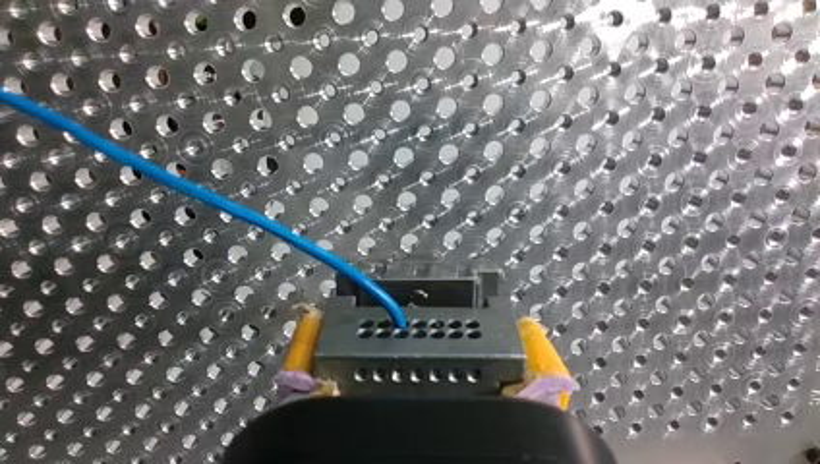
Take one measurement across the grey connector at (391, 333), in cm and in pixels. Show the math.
True size ≈ 4.5 cm
Edge pixels: (320, 333), (517, 333)
Size in the image = 517 - 320 = 197 px
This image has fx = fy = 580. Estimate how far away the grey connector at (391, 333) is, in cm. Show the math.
Distance from the camera = focal length * true size / size in the image = 580 * 4.5 / 197 = 13.2 cm
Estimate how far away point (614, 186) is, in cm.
26.3
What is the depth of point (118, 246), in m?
0.268
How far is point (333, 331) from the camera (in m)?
0.133
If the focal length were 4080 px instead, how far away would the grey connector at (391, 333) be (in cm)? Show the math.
Distance from the camera = focal length * true size / size in the image = 4080 * 4.5 / 197 = 93.2 cm
